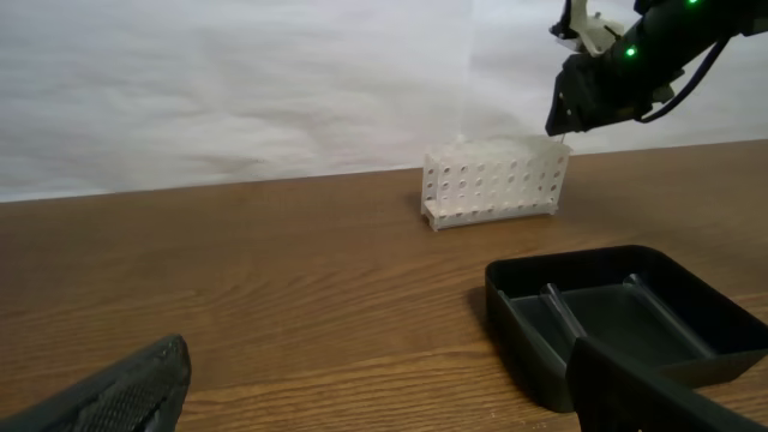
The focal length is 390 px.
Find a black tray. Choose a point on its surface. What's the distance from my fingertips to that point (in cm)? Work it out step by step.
Where the fingertips would meet: pixel (376, 361), depth ≈ 9.6 cm
Black tray: pixel (619, 298), depth ≈ 37.5 cm
Ahead = object depth - fingertip depth = 37.5 - 9.6 = 27.9 cm
Right of the fingertips ≈ 23.7 cm
Down from the fingertips ≈ 4.3 cm
Total distance = √(ahead² + right² + down²) = √(27.9² + 23.7² + 4.3²) = 36.9 cm
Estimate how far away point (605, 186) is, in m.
0.60
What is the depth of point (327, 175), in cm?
63.9
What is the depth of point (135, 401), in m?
0.08
